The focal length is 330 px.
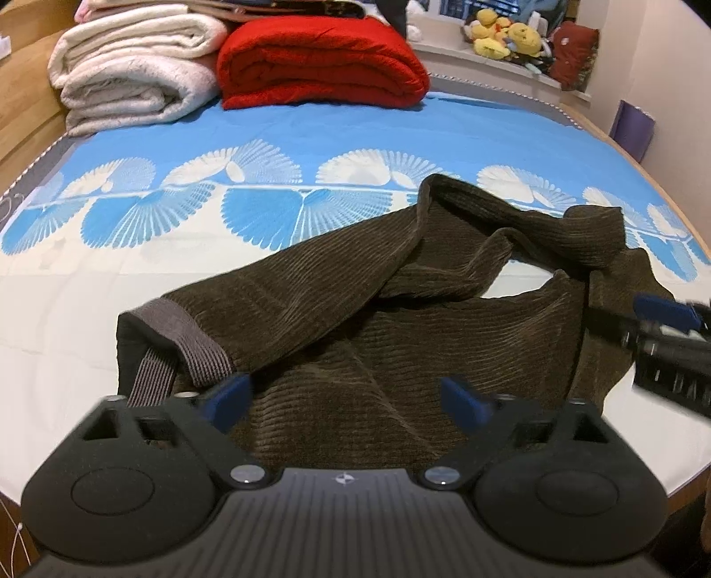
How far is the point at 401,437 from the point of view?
0.268 metres

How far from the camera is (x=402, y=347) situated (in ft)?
1.083

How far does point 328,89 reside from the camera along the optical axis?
75.3 cm

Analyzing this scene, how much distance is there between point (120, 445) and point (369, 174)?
1.873 feet

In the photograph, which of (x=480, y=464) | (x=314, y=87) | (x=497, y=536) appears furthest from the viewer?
(x=314, y=87)

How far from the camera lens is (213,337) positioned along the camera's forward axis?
27.1 cm

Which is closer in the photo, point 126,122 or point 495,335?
point 495,335

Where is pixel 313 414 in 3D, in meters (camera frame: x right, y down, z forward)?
(-0.029, 0.100, 0.273)

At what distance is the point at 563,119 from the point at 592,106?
34.0 cm

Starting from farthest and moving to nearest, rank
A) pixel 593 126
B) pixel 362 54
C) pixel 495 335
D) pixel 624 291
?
pixel 593 126
pixel 362 54
pixel 624 291
pixel 495 335

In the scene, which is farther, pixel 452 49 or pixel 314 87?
pixel 452 49

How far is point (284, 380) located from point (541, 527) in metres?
0.267

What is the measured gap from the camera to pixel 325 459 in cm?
25.2

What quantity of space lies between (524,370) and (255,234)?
0.383m

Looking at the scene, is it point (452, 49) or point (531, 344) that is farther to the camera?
point (452, 49)

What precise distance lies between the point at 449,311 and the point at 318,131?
1.730 ft

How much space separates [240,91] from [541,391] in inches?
36.55

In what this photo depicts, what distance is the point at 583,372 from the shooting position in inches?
11.71

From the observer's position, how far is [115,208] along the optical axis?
0.479 m

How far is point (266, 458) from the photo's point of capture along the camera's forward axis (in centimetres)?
24.7

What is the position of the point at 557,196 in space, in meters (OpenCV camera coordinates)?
(0.457, -0.221, 0.589)

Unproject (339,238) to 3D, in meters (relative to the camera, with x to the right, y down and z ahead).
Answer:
(-0.010, -0.073, 0.401)

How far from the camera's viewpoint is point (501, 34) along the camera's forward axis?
1.001 m
